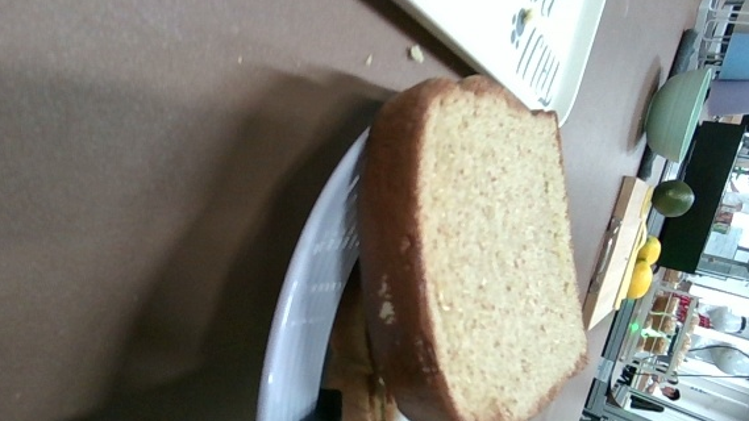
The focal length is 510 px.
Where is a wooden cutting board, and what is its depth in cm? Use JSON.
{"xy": [625, 236], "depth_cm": 81.3}
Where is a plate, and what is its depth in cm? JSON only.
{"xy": [324, 258], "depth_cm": 13.4}
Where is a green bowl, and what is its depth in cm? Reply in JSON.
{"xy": [675, 107], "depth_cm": 69.9}
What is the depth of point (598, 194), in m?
0.608
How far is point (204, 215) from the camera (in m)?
0.139
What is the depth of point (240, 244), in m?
0.153
